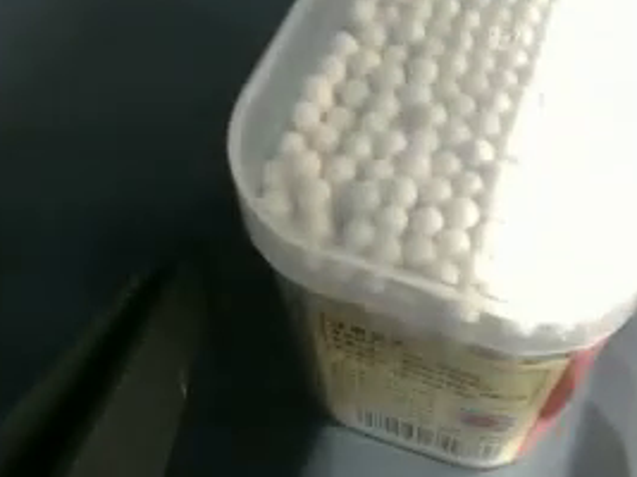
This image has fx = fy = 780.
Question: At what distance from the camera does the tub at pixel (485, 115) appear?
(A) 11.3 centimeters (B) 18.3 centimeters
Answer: A

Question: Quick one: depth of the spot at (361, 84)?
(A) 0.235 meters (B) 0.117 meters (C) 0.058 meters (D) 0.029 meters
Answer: B

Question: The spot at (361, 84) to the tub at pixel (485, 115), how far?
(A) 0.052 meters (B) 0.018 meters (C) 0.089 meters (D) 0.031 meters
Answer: B

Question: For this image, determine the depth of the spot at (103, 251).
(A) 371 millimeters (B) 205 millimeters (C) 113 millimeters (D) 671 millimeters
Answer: B

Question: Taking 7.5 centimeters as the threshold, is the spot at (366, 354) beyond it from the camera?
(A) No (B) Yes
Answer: B

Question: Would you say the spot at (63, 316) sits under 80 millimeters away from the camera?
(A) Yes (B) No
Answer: B

